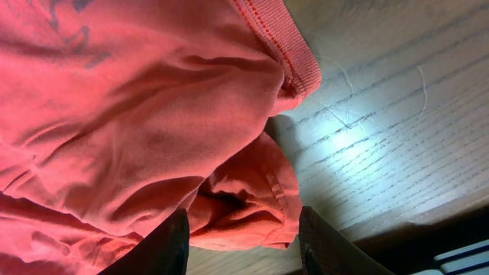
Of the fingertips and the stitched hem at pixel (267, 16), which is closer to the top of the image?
The stitched hem at pixel (267, 16)
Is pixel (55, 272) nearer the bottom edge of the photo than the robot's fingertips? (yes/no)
Yes
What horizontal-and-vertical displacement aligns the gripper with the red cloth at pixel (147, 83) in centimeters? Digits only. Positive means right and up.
[-6.0, 3.7]
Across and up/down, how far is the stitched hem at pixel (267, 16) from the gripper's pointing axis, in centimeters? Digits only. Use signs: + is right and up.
[1.3, 7.5]
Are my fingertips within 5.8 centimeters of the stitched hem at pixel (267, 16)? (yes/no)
No
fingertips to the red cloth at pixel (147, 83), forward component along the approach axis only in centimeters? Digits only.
8.2
